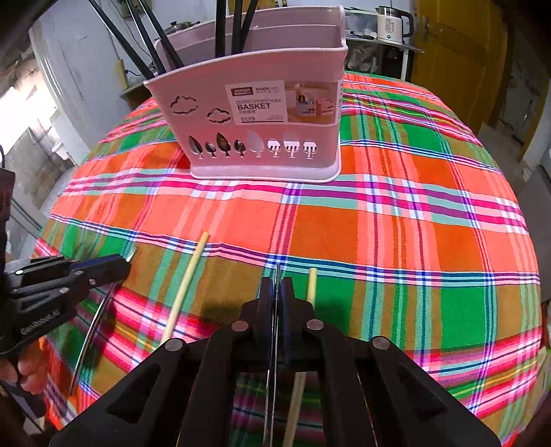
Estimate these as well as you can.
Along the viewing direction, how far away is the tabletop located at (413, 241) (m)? 0.128 m
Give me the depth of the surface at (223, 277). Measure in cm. 13.7 cm
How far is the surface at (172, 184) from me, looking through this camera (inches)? 7.7 in
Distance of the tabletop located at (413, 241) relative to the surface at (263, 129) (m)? 0.136 m
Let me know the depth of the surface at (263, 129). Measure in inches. 5.6 in
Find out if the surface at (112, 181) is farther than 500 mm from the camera No
